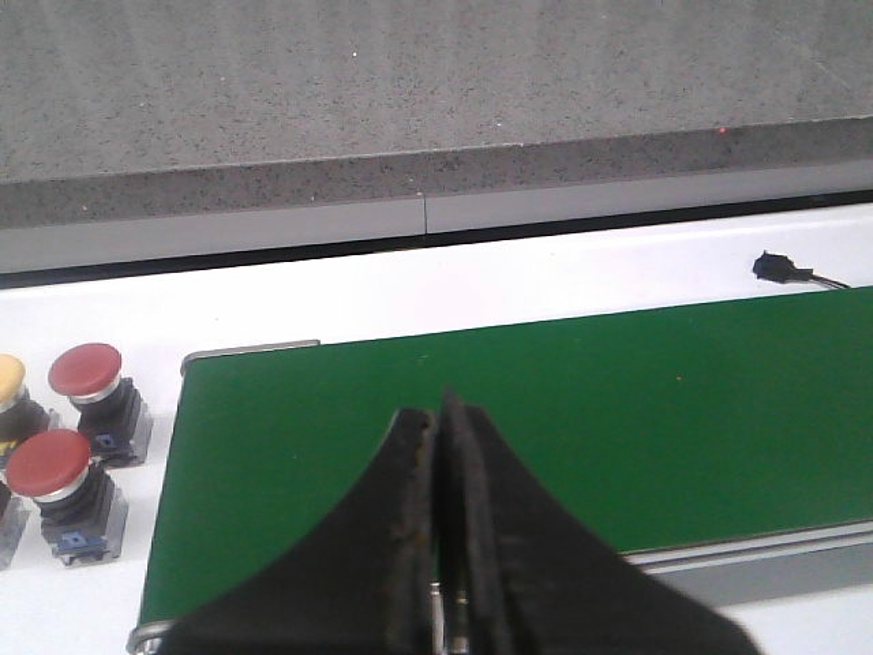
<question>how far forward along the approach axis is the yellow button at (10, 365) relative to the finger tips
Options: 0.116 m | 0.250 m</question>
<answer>0.250 m</answer>
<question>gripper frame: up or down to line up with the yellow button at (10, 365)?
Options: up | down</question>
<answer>down</answer>
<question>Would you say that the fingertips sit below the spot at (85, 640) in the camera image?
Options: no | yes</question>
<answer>no</answer>
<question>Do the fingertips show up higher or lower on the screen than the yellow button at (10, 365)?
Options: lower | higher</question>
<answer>lower</answer>
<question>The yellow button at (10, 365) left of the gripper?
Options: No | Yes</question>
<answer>Yes</answer>
